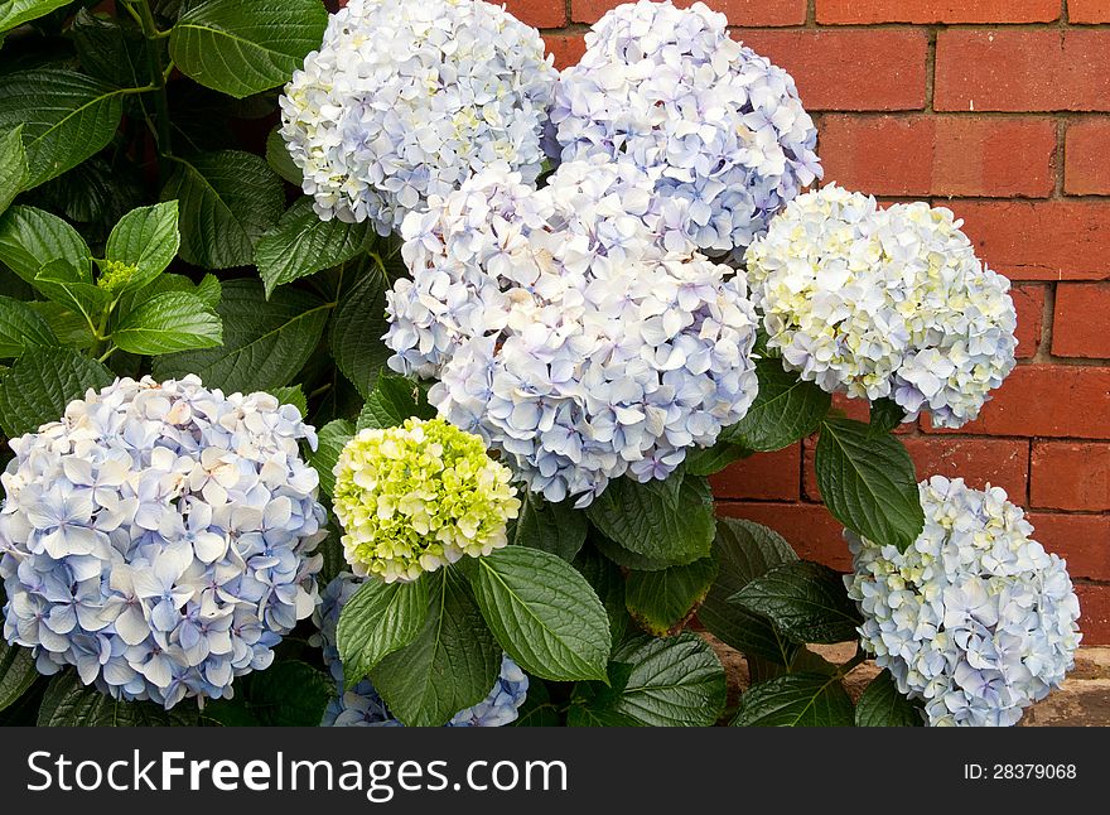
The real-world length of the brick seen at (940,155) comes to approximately 22 cm.
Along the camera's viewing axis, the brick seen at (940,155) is 160 cm out.
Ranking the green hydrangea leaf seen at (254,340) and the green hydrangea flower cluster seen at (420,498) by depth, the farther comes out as the green hydrangea leaf.
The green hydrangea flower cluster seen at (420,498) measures 11 cm across.
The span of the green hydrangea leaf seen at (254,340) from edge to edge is 10 cm.
